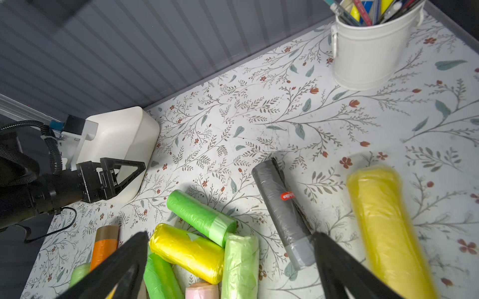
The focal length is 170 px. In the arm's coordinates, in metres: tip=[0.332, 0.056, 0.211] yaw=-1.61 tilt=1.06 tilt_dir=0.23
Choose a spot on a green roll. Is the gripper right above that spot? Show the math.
Green roll: pixel (208, 220)
Spot straight below the gripper: (286, 249)
Gap right in the image ~ -0.123 m
Gap up in the image ~ 0.039 m
Image right, in the arm's axes = (cos(yaw), sin(yaw)) = (cos(-1.61), sin(-1.61)) = (-0.039, -0.999)
Image up, in the arm's axes = (-sin(yaw), cos(yaw)) = (0.999, -0.039)
Move = gap right * image right + gap up * image up = -0.123 * (-0.039, -0.999) + 0.039 * (0.999, -0.039) = (0.044, 0.121) m
Target = tip + move = (0.332, 0.056) + (0.044, 0.121) = (0.376, 0.177) m
Distance to move = sqrt(0.044**2 + 0.121**2) = 0.129 m
Lined up (within 0.02 m)? 0.129 >= 0.02, so no
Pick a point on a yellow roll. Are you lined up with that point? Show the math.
Yellow roll: pixel (398, 264)
Spot straight below the gripper: (286, 249)
Gap right in the image ~ 0.112 m
Gap up in the image ~ -0.012 m
Image right, in the arm's axes = (cos(yaw), sin(yaw)) = (cos(-1.61), sin(-1.61)) = (-0.039, -0.999)
Image up, in the arm's axes = (-sin(yaw), cos(yaw)) = (0.999, -0.039)
Move = gap right * image right + gap up * image up = 0.112 * (-0.039, -0.999) + (-0.012) * (0.999, -0.039) = (-0.016, -0.111) m
Target = tip + move = (0.332, 0.056) + (-0.016, -0.111) = (0.316, -0.055) m
Distance to move = sqrt((-0.016)**2 + (-0.111)**2) = 0.112 m
Lined up (within 0.02 m)? 0.112 >= 0.02, so no
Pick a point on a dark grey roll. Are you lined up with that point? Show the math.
Dark grey roll: pixel (280, 199)
Spot straight below the gripper: (286, 249)
Gap right in the image ~ 0.002 m
Gap up in the image ~ 0.060 m
Image right, in the arm's axes = (cos(yaw), sin(yaw)) = (cos(-1.61), sin(-1.61)) = (-0.039, -0.999)
Image up, in the arm's axes = (-sin(yaw), cos(yaw)) = (0.999, -0.039)
Move = gap right * image right + gap up * image up = 0.002 * (-0.039, -0.999) + 0.060 * (0.999, -0.039) = (0.060, -0.004) m
Target = tip + move = (0.332, 0.056) + (0.060, -0.004) = (0.392, 0.052) m
Distance to move = sqrt(0.060**2 + (-0.004)**2) = 0.060 m
Lined up (within 0.02 m)? 0.060 >= 0.02, so no
